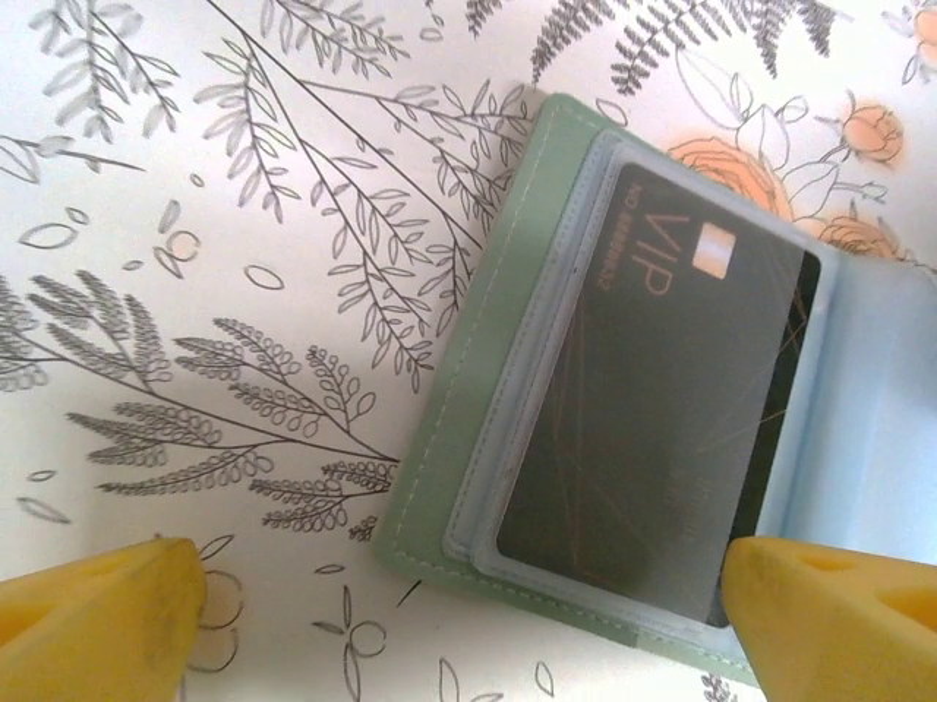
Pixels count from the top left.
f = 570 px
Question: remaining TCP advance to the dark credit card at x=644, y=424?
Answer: Approximately 29 mm.

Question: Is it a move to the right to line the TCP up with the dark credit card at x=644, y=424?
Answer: Yes

